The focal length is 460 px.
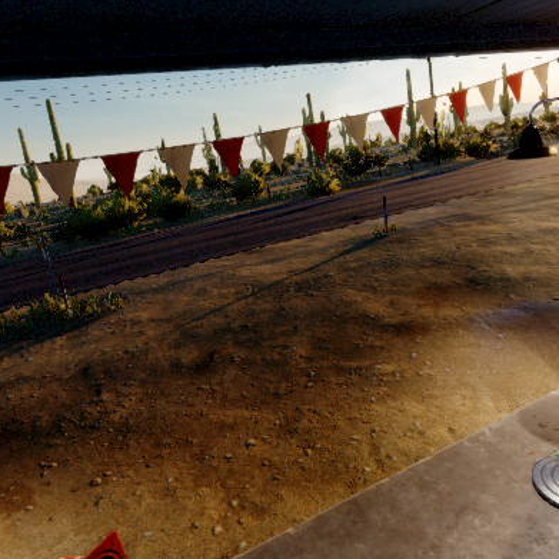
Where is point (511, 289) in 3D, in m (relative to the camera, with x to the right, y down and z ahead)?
(4.16, 0.16, 7.99)

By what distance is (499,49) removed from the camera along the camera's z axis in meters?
5.58

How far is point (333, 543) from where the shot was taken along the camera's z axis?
3.57 metres

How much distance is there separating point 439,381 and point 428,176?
21.6 metres

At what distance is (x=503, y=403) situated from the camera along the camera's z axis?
5152mm

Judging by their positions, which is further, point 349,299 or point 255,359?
point 349,299

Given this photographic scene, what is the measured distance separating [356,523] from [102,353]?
5.63 metres

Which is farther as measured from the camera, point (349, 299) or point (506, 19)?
point (349, 299)

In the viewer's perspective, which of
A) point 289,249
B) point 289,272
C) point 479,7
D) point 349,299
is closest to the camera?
point 479,7

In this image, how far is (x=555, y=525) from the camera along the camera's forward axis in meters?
3.34

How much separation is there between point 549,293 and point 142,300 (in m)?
8.21

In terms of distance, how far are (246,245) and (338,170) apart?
25.2m

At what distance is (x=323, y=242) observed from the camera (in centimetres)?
1329

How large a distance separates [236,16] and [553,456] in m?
4.67

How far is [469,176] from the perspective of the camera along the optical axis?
21.7 meters

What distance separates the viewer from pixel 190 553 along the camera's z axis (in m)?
3.96

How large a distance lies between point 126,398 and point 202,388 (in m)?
1.03

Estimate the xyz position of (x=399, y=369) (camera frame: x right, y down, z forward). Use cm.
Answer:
(161, 117, 610)

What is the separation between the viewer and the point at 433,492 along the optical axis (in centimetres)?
385

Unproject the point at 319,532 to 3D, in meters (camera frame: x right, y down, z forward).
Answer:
(0.32, 1.92, 3.70)

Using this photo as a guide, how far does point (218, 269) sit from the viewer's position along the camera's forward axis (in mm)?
12123

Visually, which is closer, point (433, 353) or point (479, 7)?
point (479, 7)

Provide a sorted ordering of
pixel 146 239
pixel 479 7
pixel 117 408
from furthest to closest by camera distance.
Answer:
pixel 146 239, pixel 117 408, pixel 479 7
